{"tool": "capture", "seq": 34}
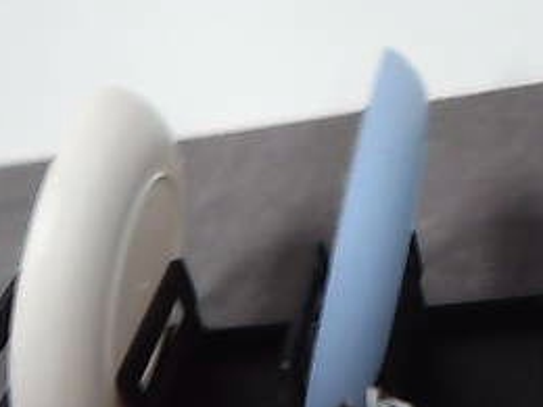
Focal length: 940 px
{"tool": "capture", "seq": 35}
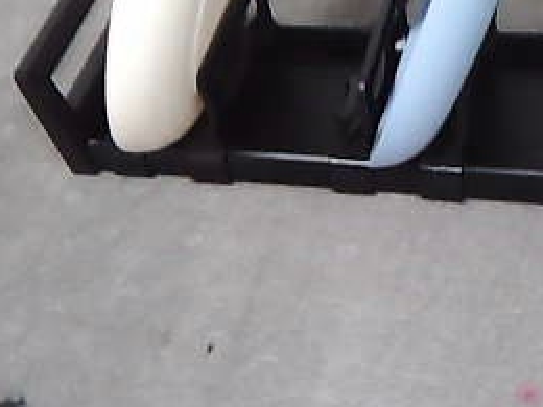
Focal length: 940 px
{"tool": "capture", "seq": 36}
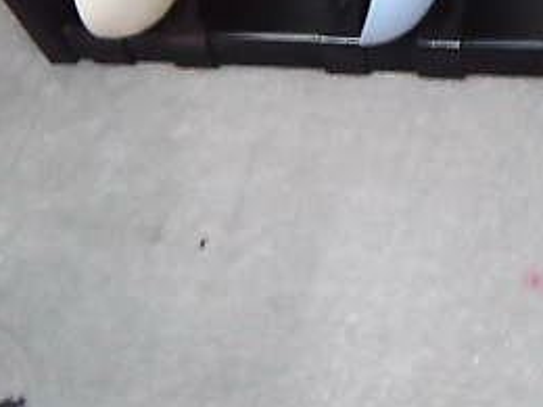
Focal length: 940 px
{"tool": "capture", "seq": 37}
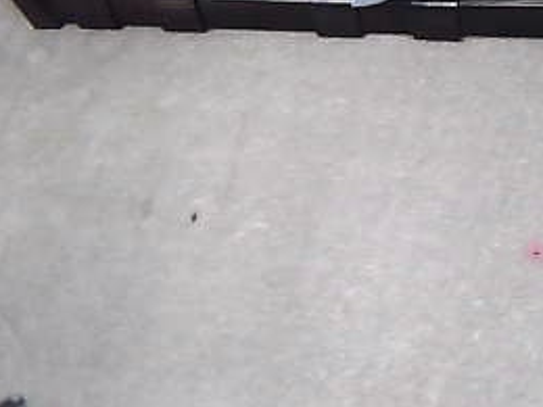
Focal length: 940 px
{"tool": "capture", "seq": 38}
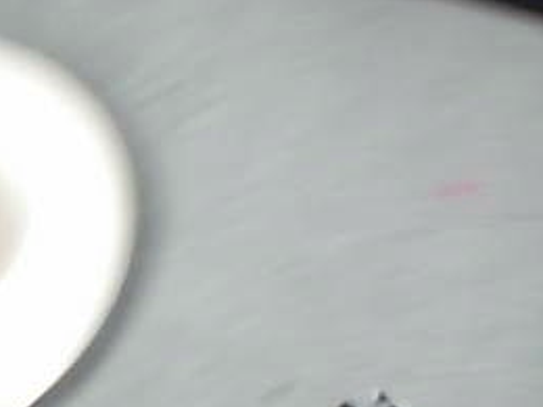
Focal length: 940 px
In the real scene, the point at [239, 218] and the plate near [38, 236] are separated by 3.6 inches, point to point.
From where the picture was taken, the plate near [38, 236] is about 17.4 inches away.
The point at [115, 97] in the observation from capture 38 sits 19.0 inches from the camera.
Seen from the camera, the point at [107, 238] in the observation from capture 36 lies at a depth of 18.5 inches.
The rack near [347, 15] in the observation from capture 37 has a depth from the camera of 17.8 inches.
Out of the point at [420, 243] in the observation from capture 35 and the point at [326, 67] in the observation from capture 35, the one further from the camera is the point at [326, 67] in the observation from capture 35.
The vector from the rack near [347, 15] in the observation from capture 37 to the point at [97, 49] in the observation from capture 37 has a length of 5.4 inches.
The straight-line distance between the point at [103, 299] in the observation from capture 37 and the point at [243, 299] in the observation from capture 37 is 2.6 inches.
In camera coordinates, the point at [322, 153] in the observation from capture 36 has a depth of 18.2 inches.
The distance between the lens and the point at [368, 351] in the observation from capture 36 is 15.8 inches.
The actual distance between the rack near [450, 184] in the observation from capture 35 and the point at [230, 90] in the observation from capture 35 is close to 5.5 inches.
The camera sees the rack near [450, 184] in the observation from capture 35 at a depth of 19.0 inches.
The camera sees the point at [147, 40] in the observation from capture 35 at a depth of 16.6 inches.
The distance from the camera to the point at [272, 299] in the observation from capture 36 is 16.8 inches.
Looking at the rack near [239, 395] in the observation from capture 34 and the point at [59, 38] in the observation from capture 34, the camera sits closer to the rack near [239, 395] in the observation from capture 34.
